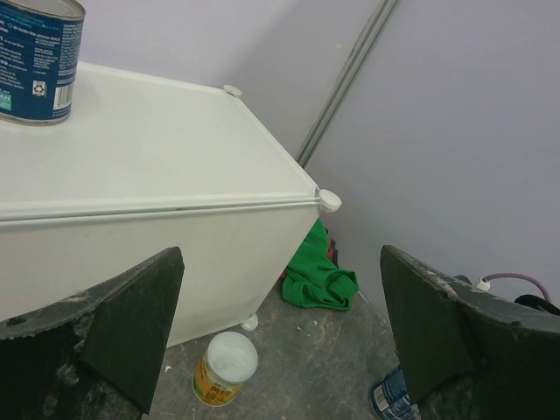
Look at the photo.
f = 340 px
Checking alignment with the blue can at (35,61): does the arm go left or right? Left
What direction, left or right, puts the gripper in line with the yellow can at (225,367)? Left
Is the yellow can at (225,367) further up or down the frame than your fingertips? Down
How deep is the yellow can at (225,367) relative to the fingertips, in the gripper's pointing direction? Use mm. 52 mm
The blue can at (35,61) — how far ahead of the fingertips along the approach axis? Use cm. 21.3 cm
